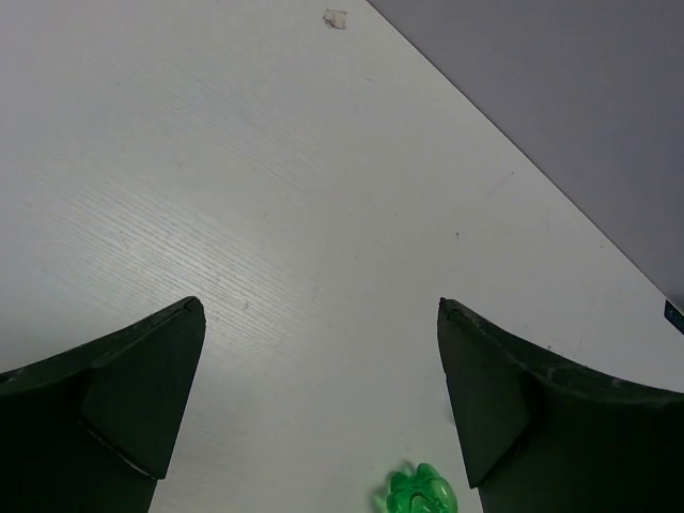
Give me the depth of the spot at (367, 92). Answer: Somewhere near 437 millimetres.
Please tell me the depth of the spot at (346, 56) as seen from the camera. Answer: Roughly 430 millimetres from the viewpoint.
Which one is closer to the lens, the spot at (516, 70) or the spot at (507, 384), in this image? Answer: Should be the spot at (507, 384).
